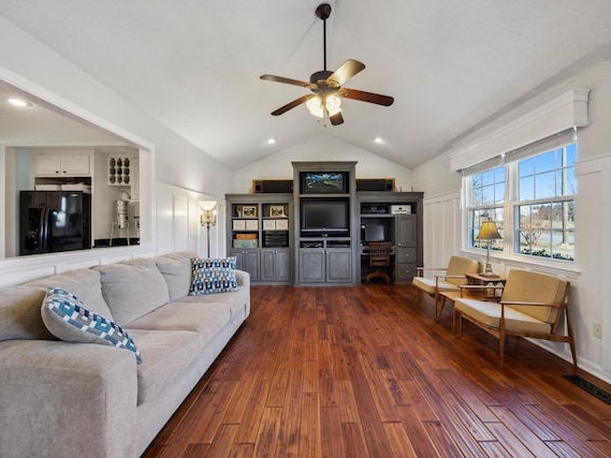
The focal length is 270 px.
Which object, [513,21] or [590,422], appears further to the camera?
[513,21]

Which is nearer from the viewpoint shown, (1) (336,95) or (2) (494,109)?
(1) (336,95)

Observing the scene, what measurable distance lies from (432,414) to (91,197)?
4.72 m

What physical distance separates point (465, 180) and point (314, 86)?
9.84 feet

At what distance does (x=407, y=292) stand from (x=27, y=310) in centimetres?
493

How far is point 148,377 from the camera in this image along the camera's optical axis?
4.66 ft

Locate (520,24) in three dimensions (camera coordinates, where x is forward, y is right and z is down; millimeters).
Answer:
(2043, 1663, -1586)

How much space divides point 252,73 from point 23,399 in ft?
10.7

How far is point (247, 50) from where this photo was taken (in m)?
2.78

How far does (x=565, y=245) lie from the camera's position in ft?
8.27

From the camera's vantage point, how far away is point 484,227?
3177 mm

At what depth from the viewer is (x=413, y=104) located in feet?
11.8

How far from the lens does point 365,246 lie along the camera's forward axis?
588 centimetres

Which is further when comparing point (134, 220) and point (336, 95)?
point (134, 220)

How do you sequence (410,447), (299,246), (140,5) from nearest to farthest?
(410,447)
(140,5)
(299,246)

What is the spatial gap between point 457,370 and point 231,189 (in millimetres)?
5515

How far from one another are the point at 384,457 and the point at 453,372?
1141 millimetres

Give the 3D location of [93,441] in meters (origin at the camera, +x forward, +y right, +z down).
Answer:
(1.15, -0.88, 0.89)

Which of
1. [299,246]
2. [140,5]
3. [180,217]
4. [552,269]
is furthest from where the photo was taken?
[299,246]

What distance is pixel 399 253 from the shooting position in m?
5.73

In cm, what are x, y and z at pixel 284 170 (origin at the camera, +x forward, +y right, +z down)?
(640, -49, -140)

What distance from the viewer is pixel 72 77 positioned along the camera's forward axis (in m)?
2.23

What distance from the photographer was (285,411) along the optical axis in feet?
5.85
